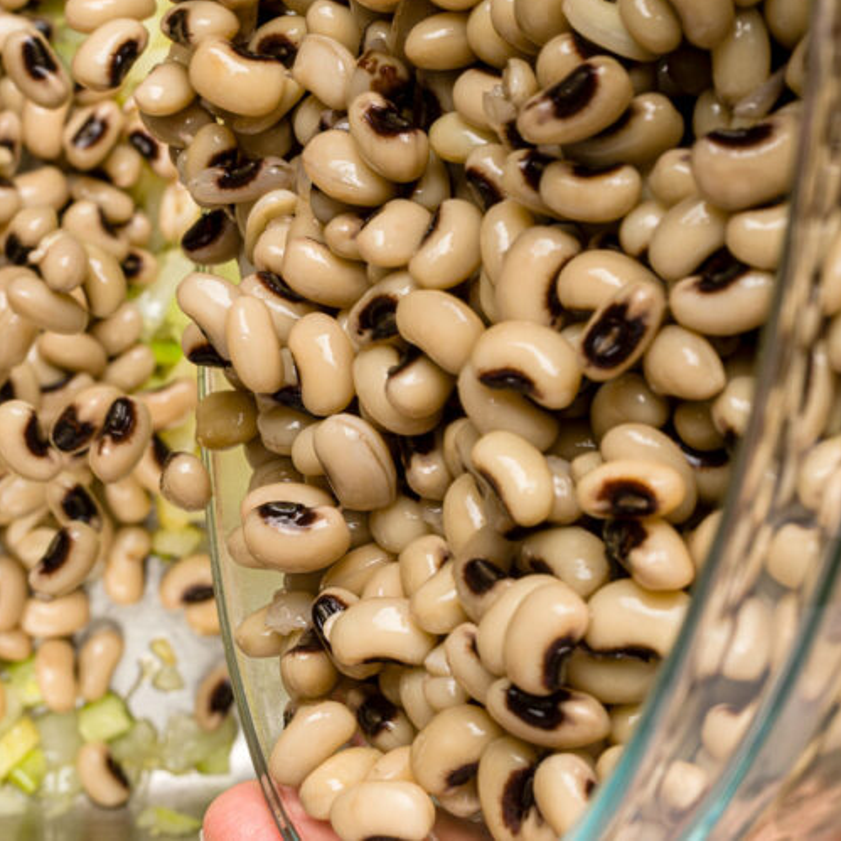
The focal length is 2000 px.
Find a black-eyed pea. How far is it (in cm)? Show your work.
Pixel: (548, 717)
Opposite edges: (486, 708), (609, 725)
Apparent size = sqrt((609 - 486)**2 + (725 - 708)**2) = 124 px
Real size ~ 1.3 cm
Depth = focal length * real size / apparent size = 2000 * 1.3 / 124 = 21.0 cm
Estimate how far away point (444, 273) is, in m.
0.22
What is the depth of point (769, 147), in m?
0.19
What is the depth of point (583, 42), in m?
0.21
